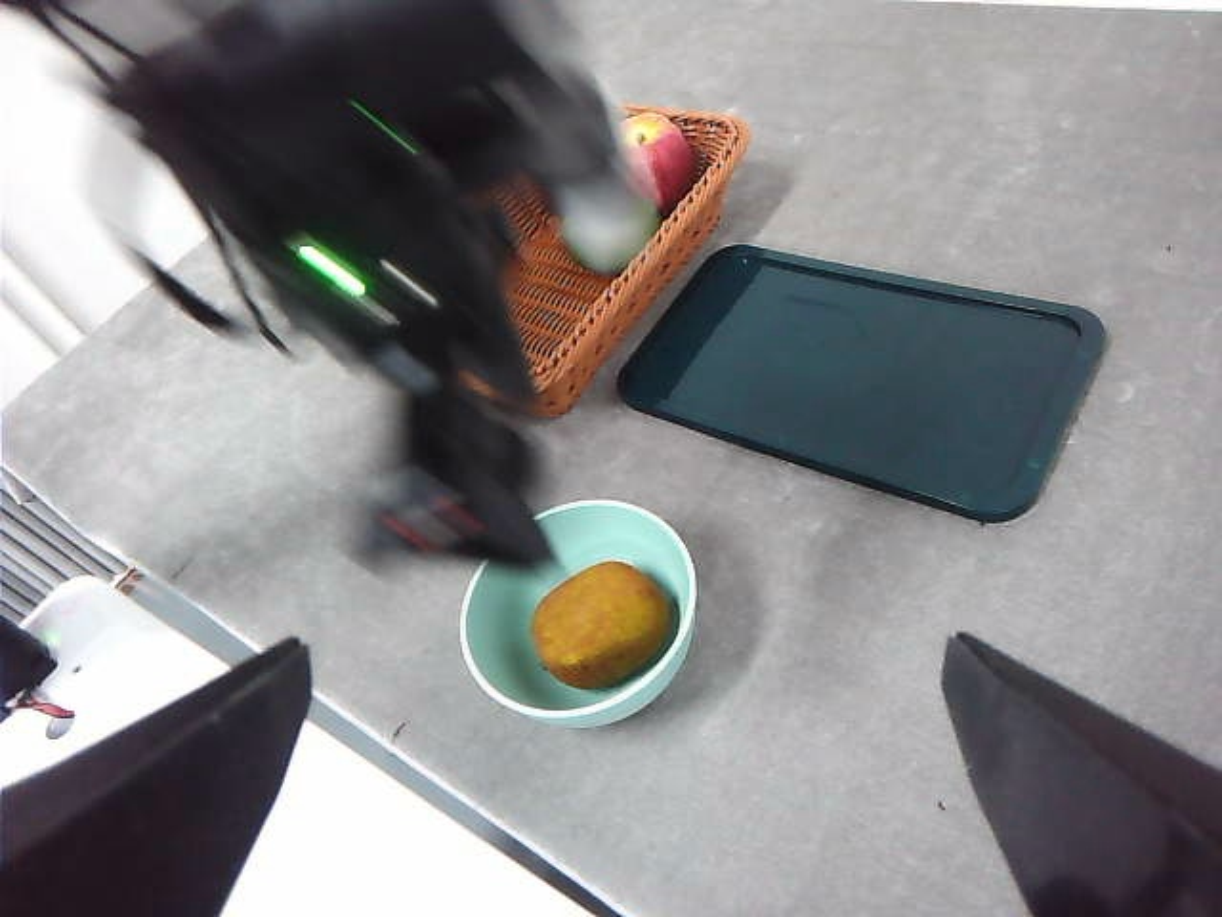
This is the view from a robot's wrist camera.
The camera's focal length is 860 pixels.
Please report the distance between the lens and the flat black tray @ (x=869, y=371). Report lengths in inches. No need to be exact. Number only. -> 21
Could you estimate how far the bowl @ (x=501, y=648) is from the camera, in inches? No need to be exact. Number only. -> 17
